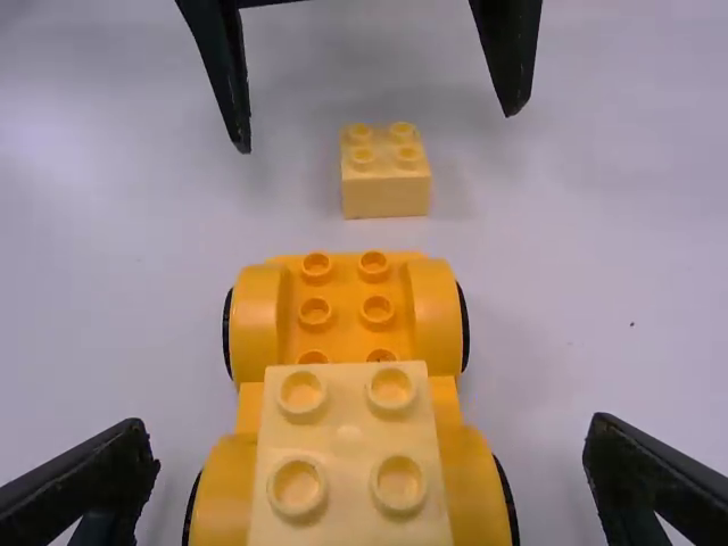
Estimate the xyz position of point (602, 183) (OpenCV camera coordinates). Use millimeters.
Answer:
(101, -40, 188)

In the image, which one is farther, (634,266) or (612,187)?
(612,187)

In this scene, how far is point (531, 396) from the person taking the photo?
12.5cm

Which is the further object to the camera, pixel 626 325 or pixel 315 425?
pixel 626 325

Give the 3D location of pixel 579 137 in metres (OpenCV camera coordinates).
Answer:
(0.102, -0.067, 0.211)

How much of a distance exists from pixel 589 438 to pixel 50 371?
0.14 metres

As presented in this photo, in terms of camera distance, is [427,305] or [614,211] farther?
[614,211]

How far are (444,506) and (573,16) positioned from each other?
1.163ft

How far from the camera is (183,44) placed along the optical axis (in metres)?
0.28

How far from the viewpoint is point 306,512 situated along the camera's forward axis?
2.63 inches

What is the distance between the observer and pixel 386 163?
0.538ft

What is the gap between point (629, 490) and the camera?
3.13 inches

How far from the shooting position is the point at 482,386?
12.7 cm

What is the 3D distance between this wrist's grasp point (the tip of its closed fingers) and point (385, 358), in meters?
0.02

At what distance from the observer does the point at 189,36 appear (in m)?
0.29

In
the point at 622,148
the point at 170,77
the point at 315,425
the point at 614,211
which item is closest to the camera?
the point at 315,425

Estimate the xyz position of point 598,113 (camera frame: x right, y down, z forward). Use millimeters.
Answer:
(119, -84, 226)

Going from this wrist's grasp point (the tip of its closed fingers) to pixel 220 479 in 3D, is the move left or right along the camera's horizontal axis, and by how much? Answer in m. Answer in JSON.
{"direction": "left", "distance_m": 0.026}

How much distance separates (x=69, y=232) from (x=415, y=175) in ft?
0.43

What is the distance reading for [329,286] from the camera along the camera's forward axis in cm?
12.4

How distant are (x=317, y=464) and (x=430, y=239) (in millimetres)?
109

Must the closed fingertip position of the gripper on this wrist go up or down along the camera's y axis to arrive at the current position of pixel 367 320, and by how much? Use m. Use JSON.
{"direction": "up", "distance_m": 0.024}

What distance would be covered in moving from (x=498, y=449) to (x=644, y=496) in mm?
43

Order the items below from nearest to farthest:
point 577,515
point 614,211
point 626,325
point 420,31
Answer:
1. point 577,515
2. point 626,325
3. point 614,211
4. point 420,31

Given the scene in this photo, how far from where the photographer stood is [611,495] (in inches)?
3.34

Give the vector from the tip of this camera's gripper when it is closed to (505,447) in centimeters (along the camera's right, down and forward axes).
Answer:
(3.6, 0.9, 2.1)

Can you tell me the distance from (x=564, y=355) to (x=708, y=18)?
0.32 meters
